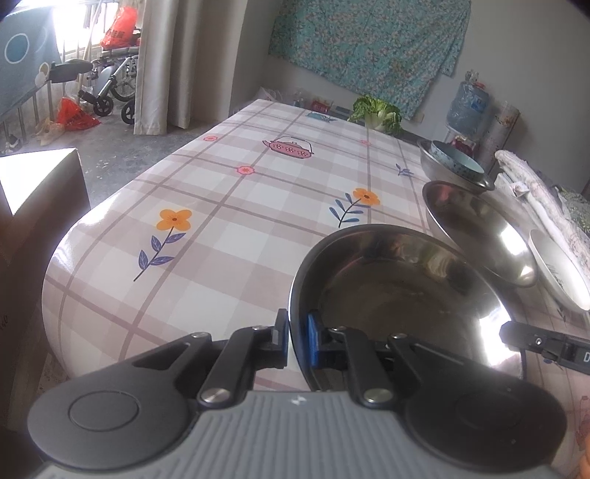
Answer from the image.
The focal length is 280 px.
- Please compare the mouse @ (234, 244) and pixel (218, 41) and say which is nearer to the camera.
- Not visible.
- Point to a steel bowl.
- (402, 295)
